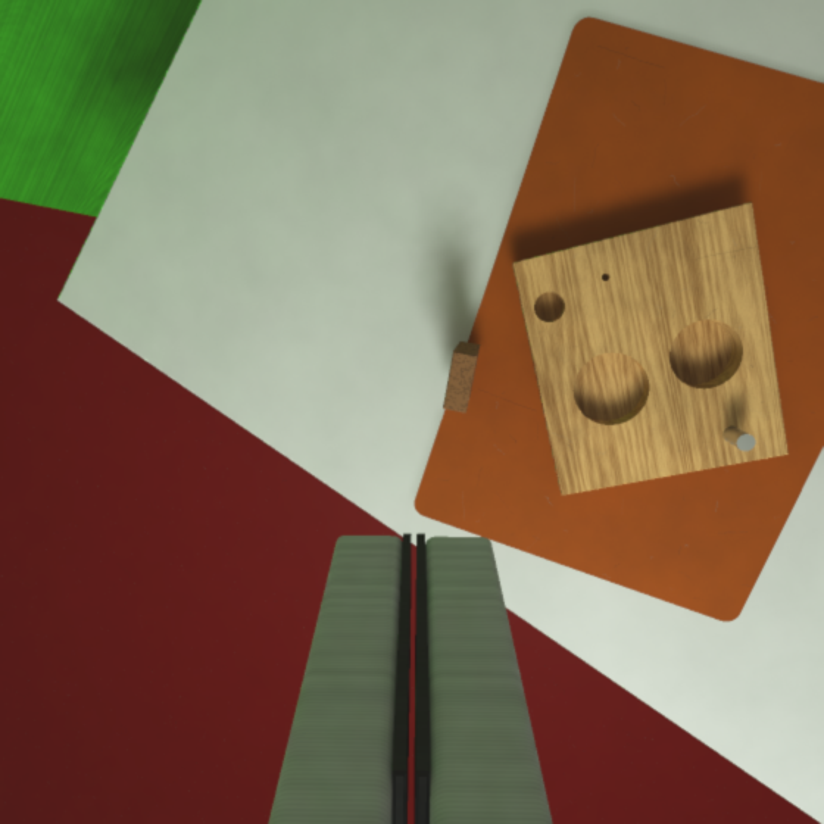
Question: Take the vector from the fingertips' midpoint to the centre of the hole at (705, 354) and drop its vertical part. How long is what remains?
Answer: 12.8 cm.

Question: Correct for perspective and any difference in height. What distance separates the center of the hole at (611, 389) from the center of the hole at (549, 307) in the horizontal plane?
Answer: 5.9 cm.

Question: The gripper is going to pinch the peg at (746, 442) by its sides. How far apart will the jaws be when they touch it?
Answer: 0.9 cm.

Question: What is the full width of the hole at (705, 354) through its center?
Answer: 3.8 cm.

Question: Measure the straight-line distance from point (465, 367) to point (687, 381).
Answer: 14.3 cm.

